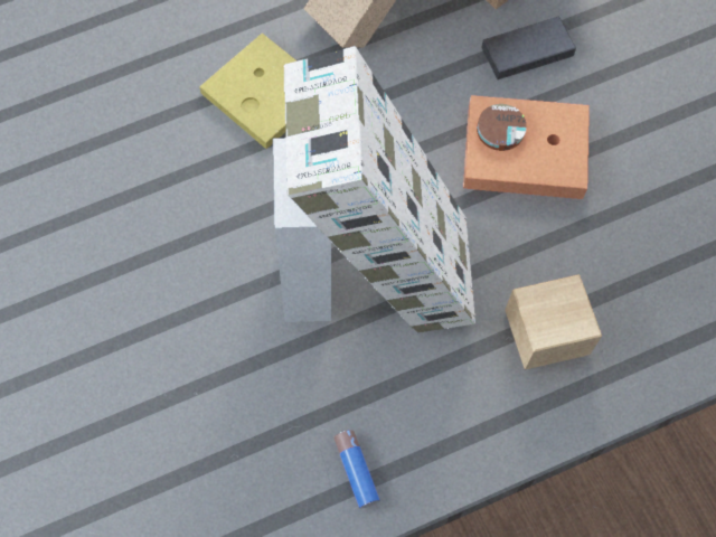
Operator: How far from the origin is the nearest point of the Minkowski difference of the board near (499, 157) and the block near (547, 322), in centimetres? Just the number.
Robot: 7.8
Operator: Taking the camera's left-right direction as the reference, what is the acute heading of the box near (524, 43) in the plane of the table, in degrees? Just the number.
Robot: 20
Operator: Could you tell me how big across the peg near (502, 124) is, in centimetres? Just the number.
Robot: 3.5
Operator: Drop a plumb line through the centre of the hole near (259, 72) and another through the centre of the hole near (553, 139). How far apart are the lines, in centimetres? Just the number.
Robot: 22.8
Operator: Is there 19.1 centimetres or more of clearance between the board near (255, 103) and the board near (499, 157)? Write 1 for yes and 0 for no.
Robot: 0
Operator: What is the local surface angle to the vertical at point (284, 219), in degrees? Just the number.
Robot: 90
